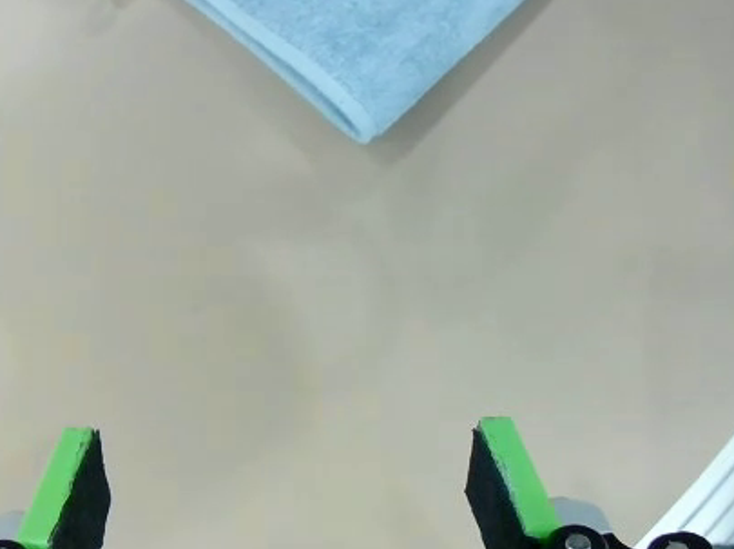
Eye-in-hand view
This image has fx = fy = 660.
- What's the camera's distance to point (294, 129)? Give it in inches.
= 11.7
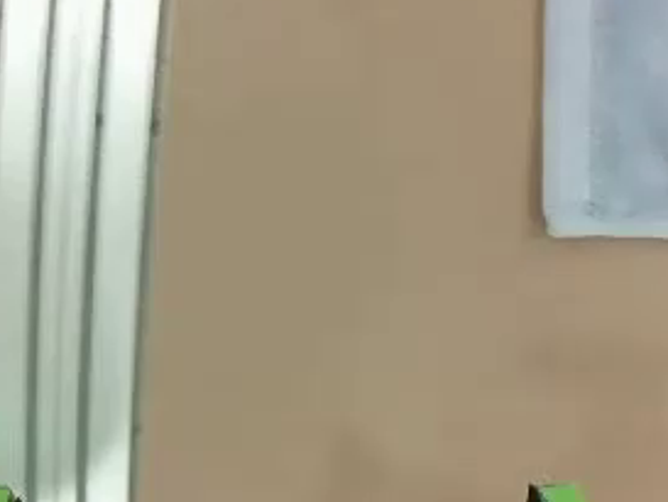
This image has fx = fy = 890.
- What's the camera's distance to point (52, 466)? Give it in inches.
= 18.5
